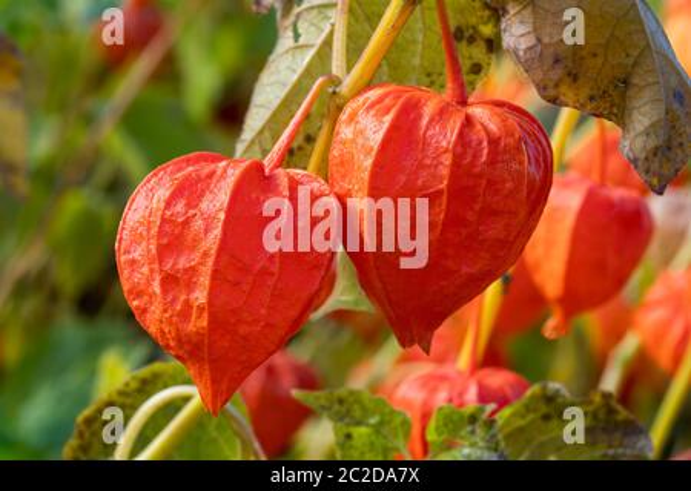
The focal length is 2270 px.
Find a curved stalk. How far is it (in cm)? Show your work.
Pixel: (297, 123)
Endpoints: (267, 171), (327, 75)
Apparent span = √((327 - 267)² + (171 - 75)²) = 113 px
True span ≈ 2.1 cm
Distance = focal length · true span / apparent span = 2270 · 2.1 / 113 = 42.2 cm
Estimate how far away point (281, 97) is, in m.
0.48
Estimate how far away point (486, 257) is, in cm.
41.3
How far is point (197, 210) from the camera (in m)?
0.41
